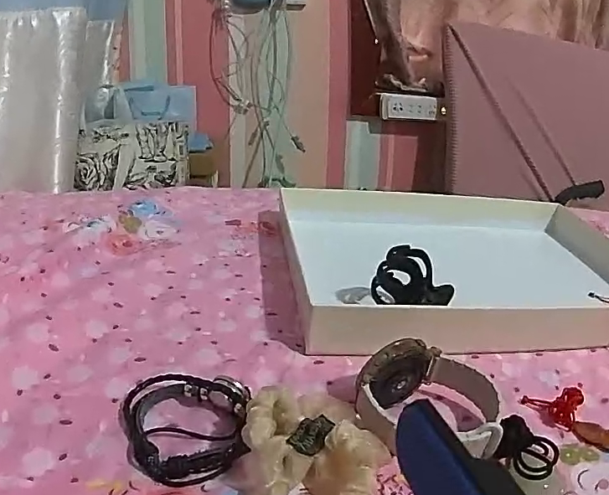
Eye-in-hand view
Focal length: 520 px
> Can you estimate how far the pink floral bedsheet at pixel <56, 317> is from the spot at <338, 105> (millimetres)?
1036 mm
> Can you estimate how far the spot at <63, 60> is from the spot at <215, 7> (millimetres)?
602 mm
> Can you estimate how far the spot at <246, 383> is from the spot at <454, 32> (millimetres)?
1115 mm
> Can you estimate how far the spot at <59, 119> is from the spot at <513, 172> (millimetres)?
1017 mm
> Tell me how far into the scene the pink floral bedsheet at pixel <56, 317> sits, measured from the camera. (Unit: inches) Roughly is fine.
12 in
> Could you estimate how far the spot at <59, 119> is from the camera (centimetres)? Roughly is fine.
63 cm
